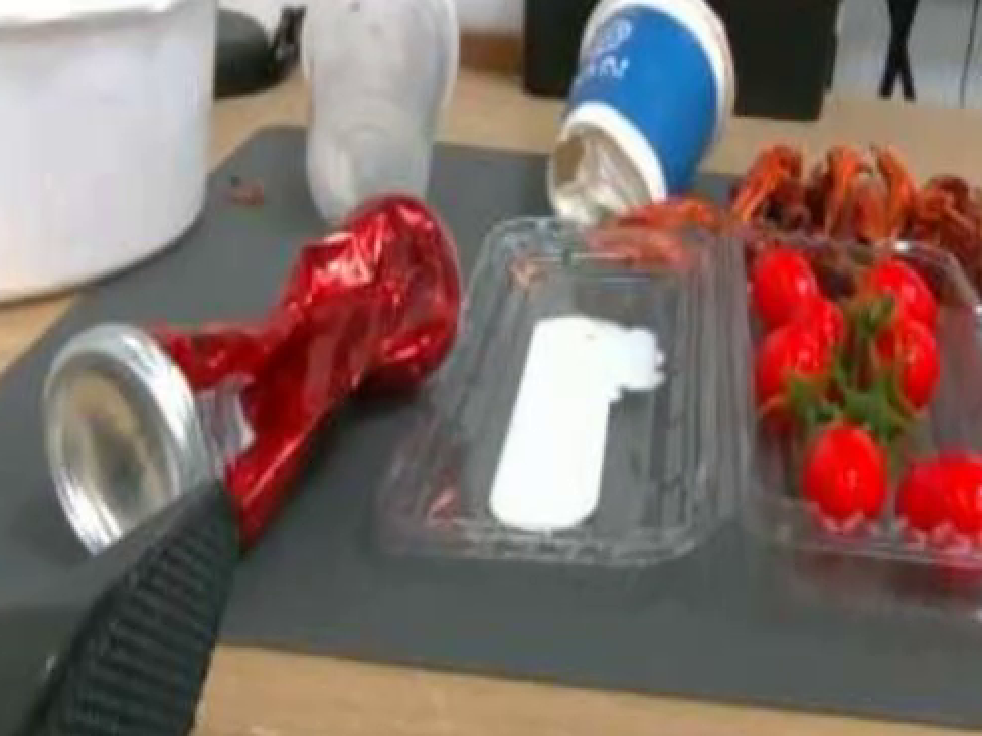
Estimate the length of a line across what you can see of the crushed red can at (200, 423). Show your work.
Actual size ≈ 14.0 cm
Edge pixels: (57, 488), (460, 305)
Size in pixels = sqrt((460 - 57)^2 + (488 - 305)^2) = 443 px
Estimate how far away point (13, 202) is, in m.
0.39
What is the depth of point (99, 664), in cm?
8.8
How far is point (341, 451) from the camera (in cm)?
33.9
